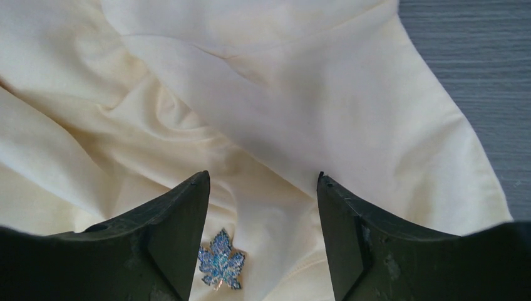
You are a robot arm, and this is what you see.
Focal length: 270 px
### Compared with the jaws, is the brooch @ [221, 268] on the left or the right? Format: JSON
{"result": "left"}

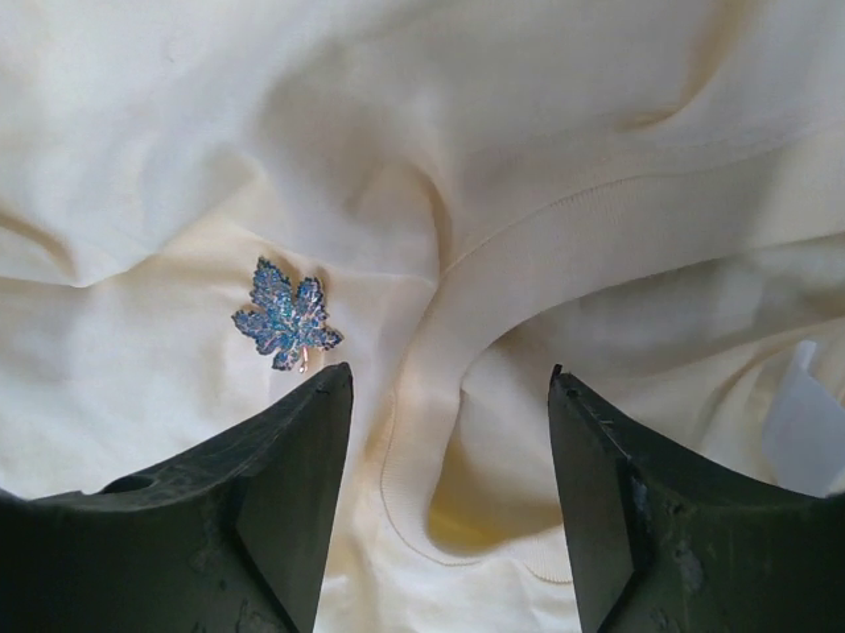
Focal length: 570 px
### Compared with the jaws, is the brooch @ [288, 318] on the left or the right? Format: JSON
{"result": "left"}

